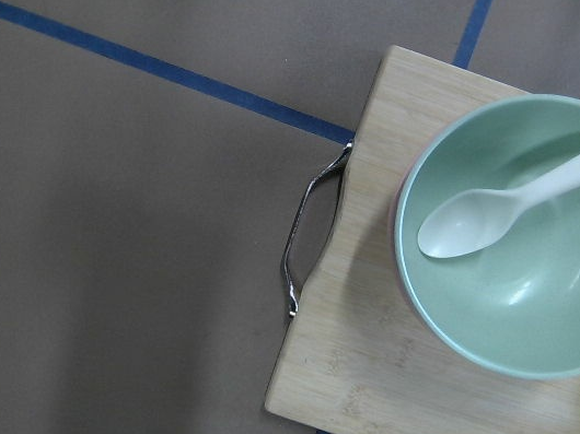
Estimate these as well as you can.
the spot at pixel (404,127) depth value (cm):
31
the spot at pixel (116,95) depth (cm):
32
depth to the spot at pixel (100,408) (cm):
32
